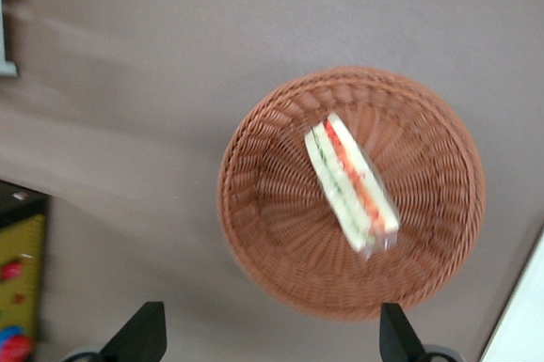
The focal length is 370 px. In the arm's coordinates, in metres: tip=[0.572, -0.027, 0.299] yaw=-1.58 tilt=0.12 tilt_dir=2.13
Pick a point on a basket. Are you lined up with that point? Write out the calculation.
Basket: at (286, 240)
Going straight down, the gripper lands at: (314, 180)
Offset right in the picture ~ -0.037 m
Offset up in the picture ~ -0.079 m
Picture right, in the arm's axes = (cos(yaw), sin(yaw)) = (cos(-1.58), sin(-1.58)) = (-0.009, -1.000)
Picture up, in the arm's axes = (-sin(yaw), cos(yaw)) = (1.000, -0.009)
Move = offset right * picture right + offset up * picture up = -0.037 * (-0.009, -1.000) + (-0.079) * (1.000, -0.009) = (-0.079, 0.038) m
Goal = tip + move = (0.572, -0.027) + (-0.079, 0.038) = (0.493, 0.011) m
Distance to move = sqrt((-0.079)**2 + 0.038**2) = 0.088 m
Lined up (within 0.02 m)? 0.088 >= 0.02, so no
